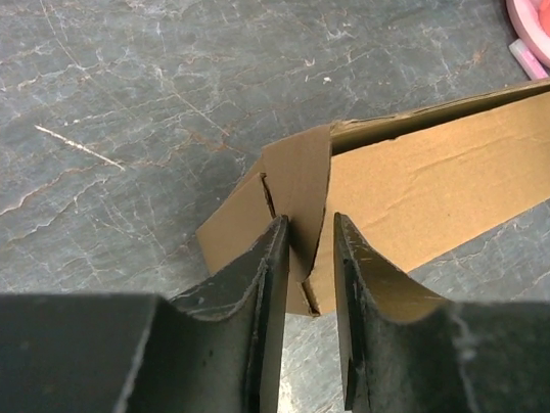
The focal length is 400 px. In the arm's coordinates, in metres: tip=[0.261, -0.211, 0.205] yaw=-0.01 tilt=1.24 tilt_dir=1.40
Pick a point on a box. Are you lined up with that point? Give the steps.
Box: at (426, 178)
Going straight down, the gripper lands at: (311, 225)
Gap right in the picture ≈ 0.068 m
Gap up in the picture ≈ 0.032 m
Picture right, in the arm's axes = (cos(yaw), sin(yaw)) = (cos(-0.01), sin(-0.01)) = (1.000, -0.010)
Picture up, in the arm's axes = (-sin(yaw), cos(yaw)) = (0.010, 1.000)
Move = gap right · picture right + gap up · picture up = 0.068 · (1.000, -0.010) + 0.032 · (0.010, 1.000) = (0.068, 0.031) m
Goal = tip + move = (0.261, -0.211) + (0.068, 0.031) = (0.329, -0.180) m
Distance to move = √(0.068² + 0.031²) = 0.075 m
Lined up (within 0.02 m)? 0.075 ≥ 0.02, so no
